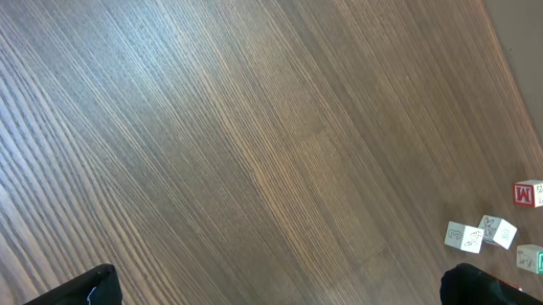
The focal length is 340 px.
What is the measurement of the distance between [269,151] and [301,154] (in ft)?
0.121

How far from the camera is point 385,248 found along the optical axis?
0.400 meters

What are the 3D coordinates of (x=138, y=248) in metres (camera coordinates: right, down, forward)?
(-0.129, 0.093, 0.333)

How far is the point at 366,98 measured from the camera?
0.397 meters

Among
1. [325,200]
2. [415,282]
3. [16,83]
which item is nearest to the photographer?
[16,83]

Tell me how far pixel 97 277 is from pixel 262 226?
0.283 meters

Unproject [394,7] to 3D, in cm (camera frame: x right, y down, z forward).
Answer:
(15.0, -17.6, 40.9)

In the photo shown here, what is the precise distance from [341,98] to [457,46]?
0.184 meters

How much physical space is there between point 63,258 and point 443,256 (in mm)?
427

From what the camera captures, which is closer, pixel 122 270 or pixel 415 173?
pixel 122 270

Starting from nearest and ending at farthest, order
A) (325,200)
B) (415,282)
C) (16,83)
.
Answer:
(16,83) → (325,200) → (415,282)

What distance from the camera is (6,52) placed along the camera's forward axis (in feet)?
1.018

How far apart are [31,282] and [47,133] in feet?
0.446

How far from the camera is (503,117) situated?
0.450 m

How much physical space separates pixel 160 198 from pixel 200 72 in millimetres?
133

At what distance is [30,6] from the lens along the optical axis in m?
0.316

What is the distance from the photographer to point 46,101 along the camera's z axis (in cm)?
31.6

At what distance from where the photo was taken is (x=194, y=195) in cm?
34.6

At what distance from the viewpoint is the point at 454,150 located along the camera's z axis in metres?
0.428

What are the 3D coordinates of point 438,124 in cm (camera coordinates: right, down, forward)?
(21.3, -3.5, 42.2)

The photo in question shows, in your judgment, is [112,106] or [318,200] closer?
[112,106]

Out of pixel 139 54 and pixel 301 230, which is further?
pixel 301 230

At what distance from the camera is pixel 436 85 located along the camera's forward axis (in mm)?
422
